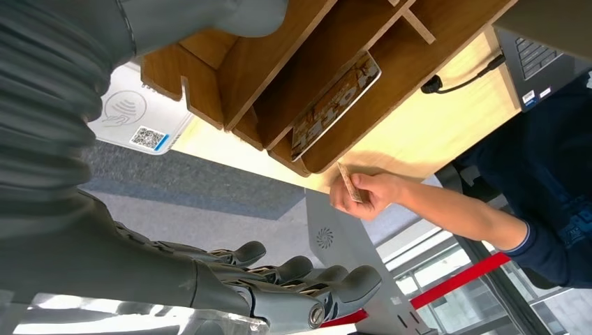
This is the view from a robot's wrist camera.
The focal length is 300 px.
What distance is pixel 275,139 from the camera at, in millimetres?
158 mm
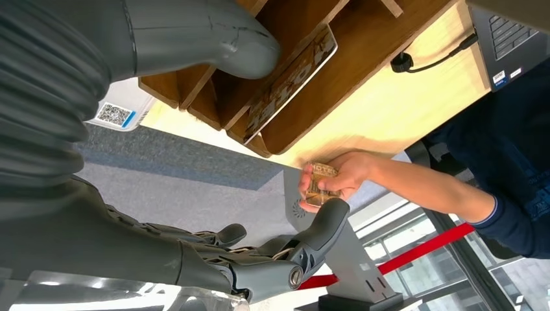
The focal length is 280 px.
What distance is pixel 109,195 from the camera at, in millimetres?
1782 mm
